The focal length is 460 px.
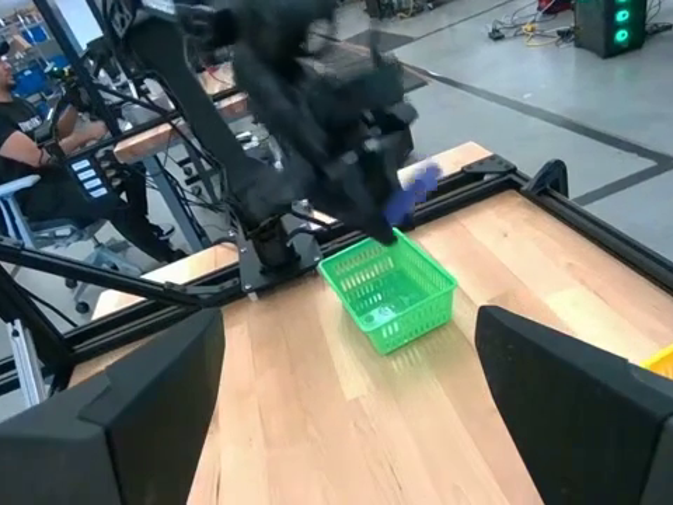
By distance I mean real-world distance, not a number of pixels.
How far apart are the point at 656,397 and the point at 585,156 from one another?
2.426 meters

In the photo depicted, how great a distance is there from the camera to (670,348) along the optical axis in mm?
347

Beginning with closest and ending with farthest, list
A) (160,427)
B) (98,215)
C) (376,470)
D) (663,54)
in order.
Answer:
(160,427) → (376,470) → (98,215) → (663,54)

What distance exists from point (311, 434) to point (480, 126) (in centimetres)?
262.0

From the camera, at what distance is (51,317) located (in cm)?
64.8

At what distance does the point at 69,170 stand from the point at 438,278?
5.750 ft

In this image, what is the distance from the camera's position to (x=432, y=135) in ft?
9.318

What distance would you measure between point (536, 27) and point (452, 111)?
60.79 inches

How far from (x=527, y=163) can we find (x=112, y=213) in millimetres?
1975

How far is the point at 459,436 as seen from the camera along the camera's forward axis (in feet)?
1.318

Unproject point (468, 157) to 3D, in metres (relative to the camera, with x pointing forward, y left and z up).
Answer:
(0.780, -0.224, 0.161)

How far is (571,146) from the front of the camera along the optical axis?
2.270 m

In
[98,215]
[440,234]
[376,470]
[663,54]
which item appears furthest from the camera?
[663,54]

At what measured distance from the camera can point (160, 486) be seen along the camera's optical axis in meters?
0.071

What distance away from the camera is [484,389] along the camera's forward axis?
43.2 centimetres

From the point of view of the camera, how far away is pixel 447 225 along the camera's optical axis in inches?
25.83

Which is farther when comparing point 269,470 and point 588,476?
point 269,470

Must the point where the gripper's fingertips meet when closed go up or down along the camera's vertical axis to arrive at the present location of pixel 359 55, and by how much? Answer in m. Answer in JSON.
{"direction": "up", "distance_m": 0.163}

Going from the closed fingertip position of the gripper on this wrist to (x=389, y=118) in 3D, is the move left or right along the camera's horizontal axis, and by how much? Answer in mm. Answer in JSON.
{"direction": "right", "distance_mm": 36}

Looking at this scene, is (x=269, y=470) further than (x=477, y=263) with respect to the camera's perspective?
No

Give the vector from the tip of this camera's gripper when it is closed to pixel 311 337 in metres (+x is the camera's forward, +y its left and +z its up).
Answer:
(0.444, 0.035, -0.086)

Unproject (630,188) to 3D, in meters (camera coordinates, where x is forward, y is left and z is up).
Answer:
(1.892, -1.194, 0.261)

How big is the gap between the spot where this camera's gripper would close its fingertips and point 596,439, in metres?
0.054

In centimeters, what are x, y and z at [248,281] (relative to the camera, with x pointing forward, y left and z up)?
(64.9, 12.7, -4.1)

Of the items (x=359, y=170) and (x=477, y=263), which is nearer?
(x=359, y=170)

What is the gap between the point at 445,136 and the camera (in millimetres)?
2769

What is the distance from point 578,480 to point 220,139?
1.874 feet
